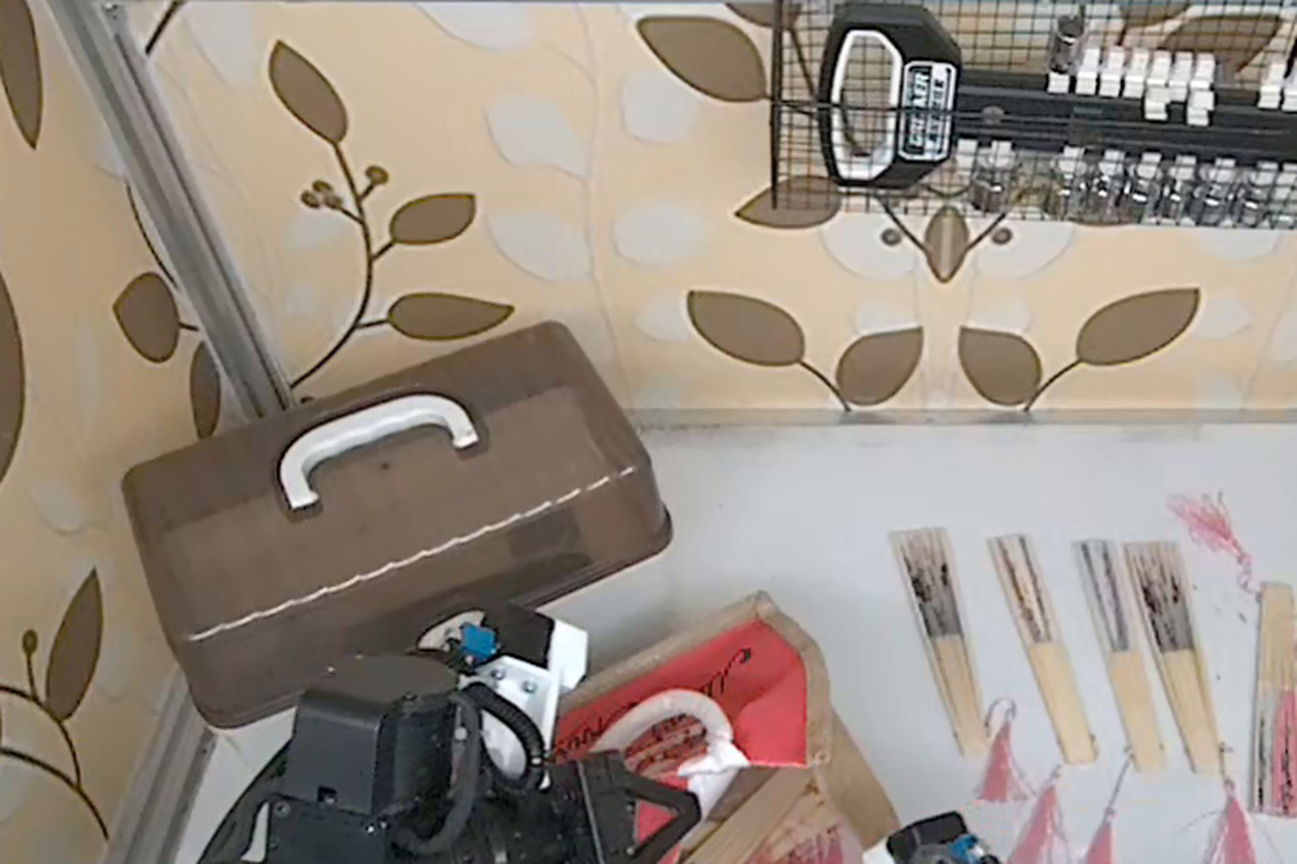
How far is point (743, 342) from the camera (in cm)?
119.7
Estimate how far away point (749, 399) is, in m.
1.260
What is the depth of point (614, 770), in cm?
63.9
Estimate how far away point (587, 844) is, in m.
0.623
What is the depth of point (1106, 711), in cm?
103.9
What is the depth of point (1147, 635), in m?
1.072
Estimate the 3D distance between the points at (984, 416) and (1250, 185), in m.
0.413
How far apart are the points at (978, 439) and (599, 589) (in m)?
0.421
